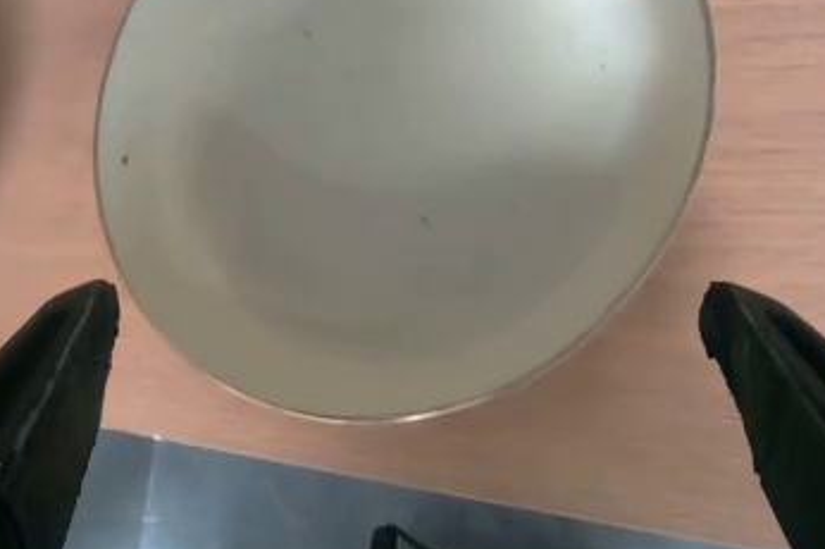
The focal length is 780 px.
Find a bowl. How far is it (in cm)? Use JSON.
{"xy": [411, 87], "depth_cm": 21.1}
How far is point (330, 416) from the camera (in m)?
0.18
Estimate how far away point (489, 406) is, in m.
0.19
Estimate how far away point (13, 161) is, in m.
0.26
